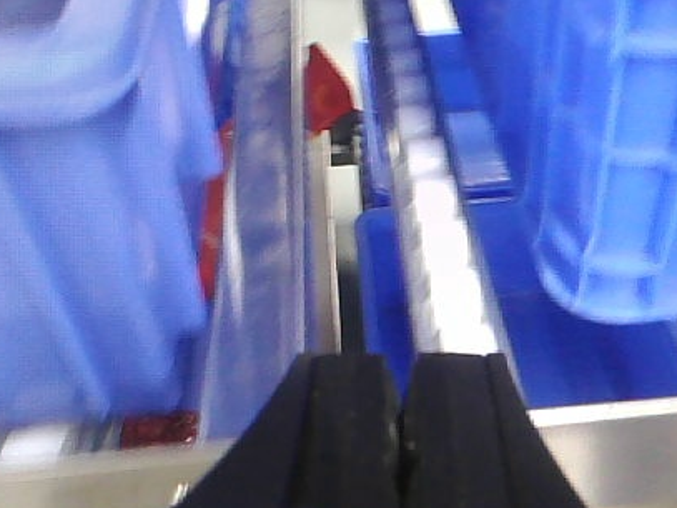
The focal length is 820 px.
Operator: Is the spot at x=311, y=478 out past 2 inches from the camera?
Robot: yes
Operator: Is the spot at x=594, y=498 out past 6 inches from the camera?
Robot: yes
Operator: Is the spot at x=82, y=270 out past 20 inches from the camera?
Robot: no
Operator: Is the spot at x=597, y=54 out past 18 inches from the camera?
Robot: no
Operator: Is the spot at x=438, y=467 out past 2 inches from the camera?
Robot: yes
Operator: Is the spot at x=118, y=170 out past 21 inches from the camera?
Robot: no
